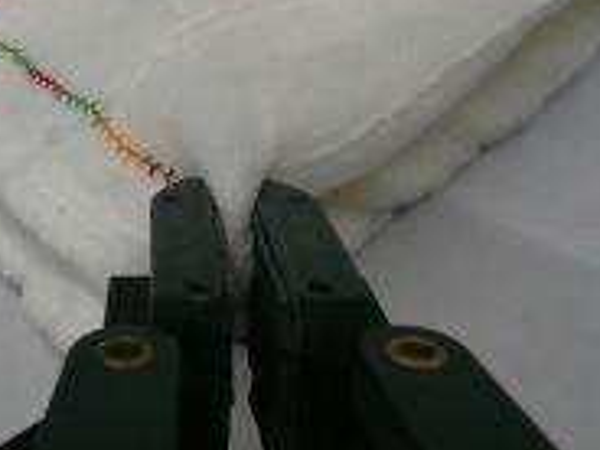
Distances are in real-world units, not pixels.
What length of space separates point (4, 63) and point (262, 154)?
0.08 meters

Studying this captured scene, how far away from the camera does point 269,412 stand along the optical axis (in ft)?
0.26

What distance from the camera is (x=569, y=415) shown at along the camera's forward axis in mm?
120

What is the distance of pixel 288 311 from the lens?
2.87 inches

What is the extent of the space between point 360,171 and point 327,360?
44mm

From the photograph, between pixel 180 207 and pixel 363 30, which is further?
pixel 363 30

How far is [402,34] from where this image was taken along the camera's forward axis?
11.7cm

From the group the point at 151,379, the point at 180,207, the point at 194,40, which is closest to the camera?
the point at 151,379

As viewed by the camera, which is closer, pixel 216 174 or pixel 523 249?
pixel 216 174

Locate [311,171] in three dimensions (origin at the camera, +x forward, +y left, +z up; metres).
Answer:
(0.104, -0.001, 0.008)

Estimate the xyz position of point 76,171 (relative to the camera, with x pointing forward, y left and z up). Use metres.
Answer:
(0.119, 0.039, 0.009)

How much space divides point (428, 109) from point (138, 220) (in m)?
0.05

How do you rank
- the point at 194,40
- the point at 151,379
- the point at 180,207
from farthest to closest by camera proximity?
the point at 194,40, the point at 180,207, the point at 151,379

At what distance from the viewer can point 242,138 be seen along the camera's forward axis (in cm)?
10.0

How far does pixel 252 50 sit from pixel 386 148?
0.03 m

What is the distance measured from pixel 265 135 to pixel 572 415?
65 mm

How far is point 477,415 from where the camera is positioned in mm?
62

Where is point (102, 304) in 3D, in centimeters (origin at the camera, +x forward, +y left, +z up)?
(11.4, 3.3, -1.3)

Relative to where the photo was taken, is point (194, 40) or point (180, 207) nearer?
point (180, 207)

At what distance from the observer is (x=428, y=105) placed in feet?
0.36

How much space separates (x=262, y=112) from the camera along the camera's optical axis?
0.10m

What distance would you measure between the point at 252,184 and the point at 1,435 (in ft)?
0.23

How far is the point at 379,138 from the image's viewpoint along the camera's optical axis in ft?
0.35
